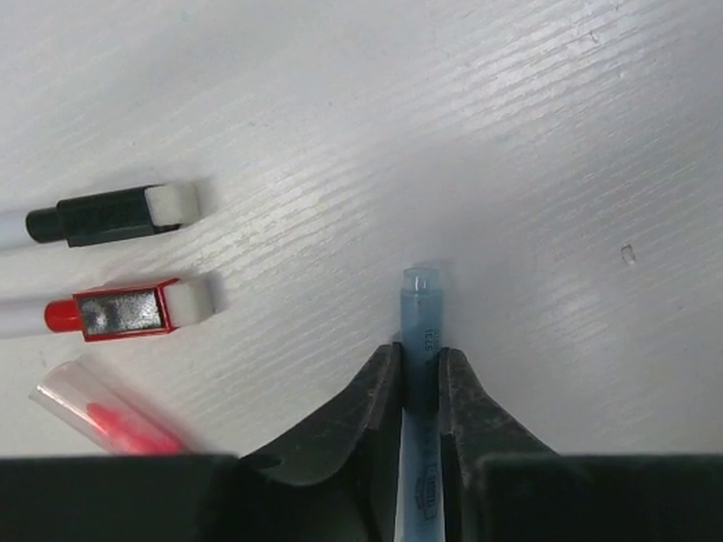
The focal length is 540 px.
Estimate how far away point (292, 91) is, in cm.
13.4
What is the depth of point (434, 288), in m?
0.142
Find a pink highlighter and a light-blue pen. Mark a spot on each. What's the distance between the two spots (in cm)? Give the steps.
Pink highlighter: at (73, 393), depth: about 14.6 cm
Light-blue pen: at (422, 291), depth: about 14.1 cm
Gap in the image plane: about 9.9 cm
Depth gap = 14.6 - 14.1 = 0.5 cm
Straight-line distance = sqrt(gap in the image plane^2 + depth gap^2) = sqrt(9.9^2 + 0.5^2) = 9.9 cm
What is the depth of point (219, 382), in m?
0.152
